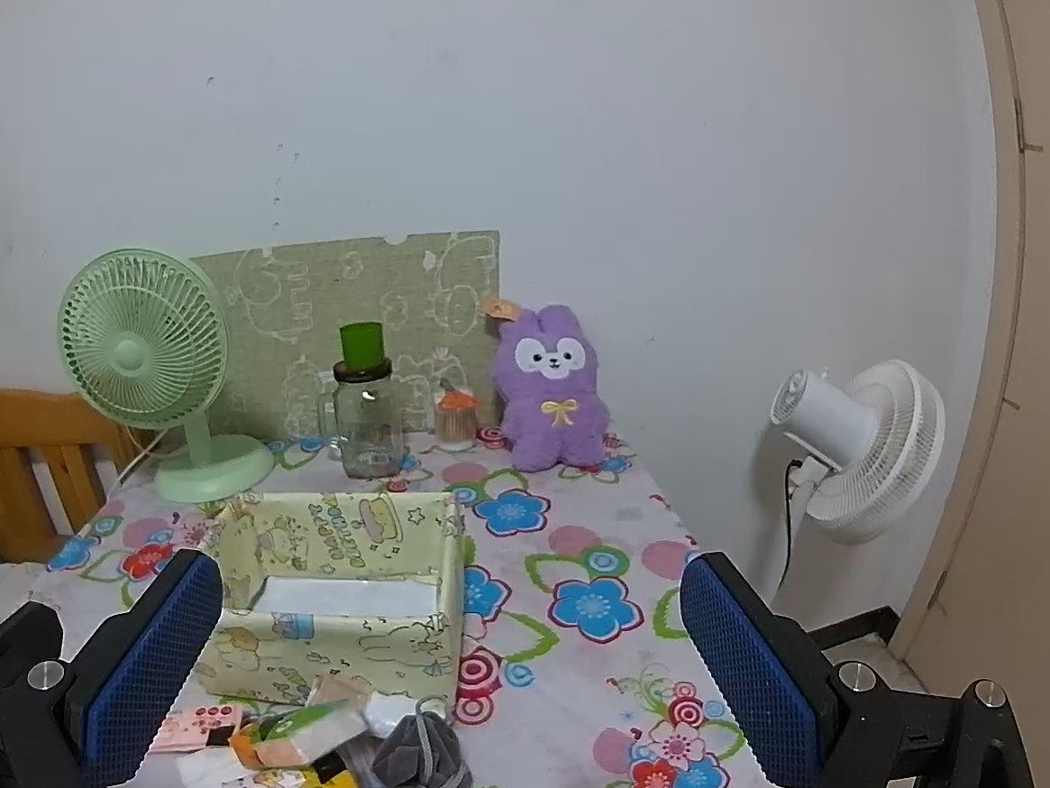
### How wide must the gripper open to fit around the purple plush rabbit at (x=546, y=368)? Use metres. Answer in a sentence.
In reality, the purple plush rabbit at (x=546, y=368) is 0.120 metres wide.

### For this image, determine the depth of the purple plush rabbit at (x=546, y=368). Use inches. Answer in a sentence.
The purple plush rabbit at (x=546, y=368) sits 27.1 inches from the camera.

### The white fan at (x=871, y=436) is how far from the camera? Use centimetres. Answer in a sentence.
The estimated depth of the white fan at (x=871, y=436) from the camera is 62.6 centimetres.

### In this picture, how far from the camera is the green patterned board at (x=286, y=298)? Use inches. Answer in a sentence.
The green patterned board at (x=286, y=298) appears at a camera distance of 29.6 inches.

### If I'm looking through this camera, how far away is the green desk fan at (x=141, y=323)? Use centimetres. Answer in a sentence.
The green desk fan at (x=141, y=323) lies at roughly 52.2 centimetres from the camera.

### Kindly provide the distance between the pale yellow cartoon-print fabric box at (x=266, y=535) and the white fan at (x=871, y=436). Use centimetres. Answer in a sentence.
The white fan at (x=871, y=436) lies at a distance from the pale yellow cartoon-print fabric box at (x=266, y=535) of about 78.7 centimetres.

